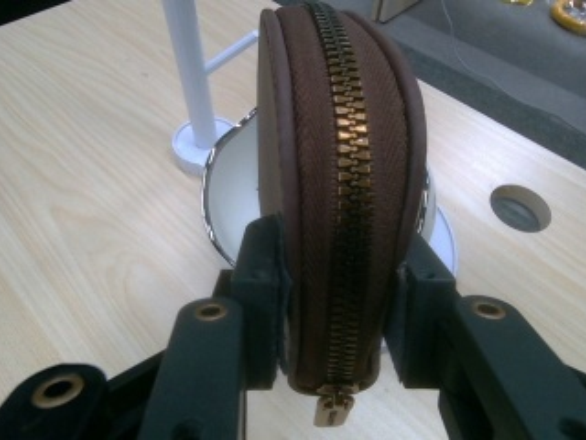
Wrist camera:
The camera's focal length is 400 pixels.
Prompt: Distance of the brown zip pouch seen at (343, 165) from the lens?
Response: I'd say 2.8 inches.

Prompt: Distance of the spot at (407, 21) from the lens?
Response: I'd say 72.0 inches.

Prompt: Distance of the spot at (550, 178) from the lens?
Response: I'd say 13.9 inches.

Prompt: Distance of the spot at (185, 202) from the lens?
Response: I'd say 12.5 inches.

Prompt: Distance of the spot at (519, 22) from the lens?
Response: I'd say 73.5 inches.

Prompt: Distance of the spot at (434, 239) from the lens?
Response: I'd say 11.5 inches.

